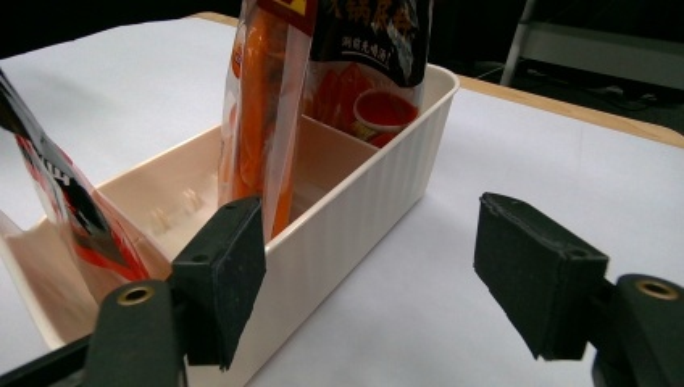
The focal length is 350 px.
What is the depth value of the spot at <78, 129>? Round it. Spell it out. Answer: Thirty-five centimetres
Is it the spot at <45, 249> or the spot at <168, 128> that's closer to the camera? Answer: The spot at <45, 249>
Compute the depth of the spot at <108, 95> in camera coordinates. Round it. Spell it out. Answer: Forty-one centimetres
What's the difference between how far the spot at <536, 83> is and how far the spot at <228, 347> is from the camera? Round it. Spell it out. Answer: One hundred seventy-eight centimetres
More than 20 centimetres between the camera and the spot at <260, 34>? Answer yes or no. Answer: No
Report the point-to-point distance between the spot at <45, 249> and the spot at <108, 95>. Round it. Spell it out. Answer: Twenty-nine centimetres
